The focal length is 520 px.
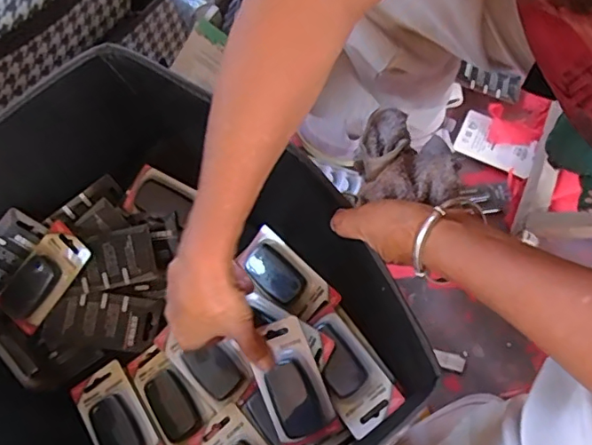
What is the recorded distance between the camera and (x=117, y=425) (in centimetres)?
49.8

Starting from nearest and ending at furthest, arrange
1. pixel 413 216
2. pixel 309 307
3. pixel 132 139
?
1. pixel 413 216
2. pixel 309 307
3. pixel 132 139

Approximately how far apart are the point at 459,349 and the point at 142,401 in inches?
15.59

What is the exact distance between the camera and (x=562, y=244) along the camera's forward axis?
702 millimetres

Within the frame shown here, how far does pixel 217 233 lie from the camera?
1.160ft

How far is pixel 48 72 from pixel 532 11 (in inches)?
22.08

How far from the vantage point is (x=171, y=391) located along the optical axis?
499 mm

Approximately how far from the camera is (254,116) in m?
0.326

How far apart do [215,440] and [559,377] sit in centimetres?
30.9

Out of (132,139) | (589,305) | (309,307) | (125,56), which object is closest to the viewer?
(589,305)

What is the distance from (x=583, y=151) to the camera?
436mm

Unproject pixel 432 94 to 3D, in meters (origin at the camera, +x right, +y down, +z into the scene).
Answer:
(0.150, -0.141, 0.574)

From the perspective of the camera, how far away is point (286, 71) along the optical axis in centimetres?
31.9

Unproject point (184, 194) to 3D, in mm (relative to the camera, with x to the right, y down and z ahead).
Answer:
(-120, -29, 567)

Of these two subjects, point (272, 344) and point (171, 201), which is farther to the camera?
point (171, 201)

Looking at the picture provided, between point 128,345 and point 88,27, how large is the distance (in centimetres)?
39.4

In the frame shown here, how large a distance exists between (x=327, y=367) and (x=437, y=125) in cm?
35.7

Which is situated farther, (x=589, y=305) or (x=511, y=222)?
(x=511, y=222)

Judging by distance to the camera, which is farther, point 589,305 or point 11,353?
point 11,353

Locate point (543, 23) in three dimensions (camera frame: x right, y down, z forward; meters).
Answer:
(0.127, -0.102, 0.267)

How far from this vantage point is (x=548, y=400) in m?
0.322

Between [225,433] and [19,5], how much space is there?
482mm

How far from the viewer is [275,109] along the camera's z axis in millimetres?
330
